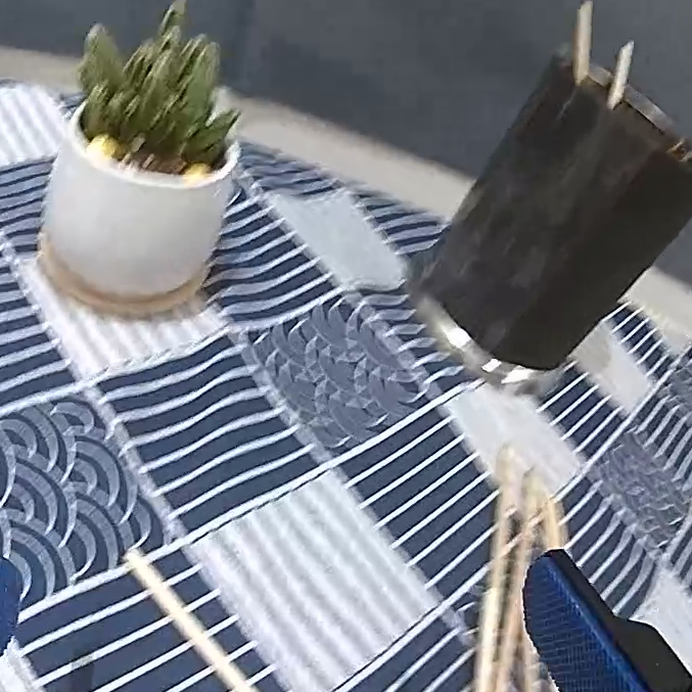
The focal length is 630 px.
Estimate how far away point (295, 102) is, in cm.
43.9
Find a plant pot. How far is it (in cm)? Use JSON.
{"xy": [130, 238], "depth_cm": 23.8}
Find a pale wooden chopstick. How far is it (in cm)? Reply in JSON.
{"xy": [136, 561], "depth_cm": 20.5}
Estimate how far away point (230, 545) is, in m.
0.221
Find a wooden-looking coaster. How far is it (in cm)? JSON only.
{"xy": [136, 308], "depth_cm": 27.0}
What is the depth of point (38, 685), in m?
0.167
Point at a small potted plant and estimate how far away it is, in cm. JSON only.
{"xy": [147, 155], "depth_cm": 23.2}
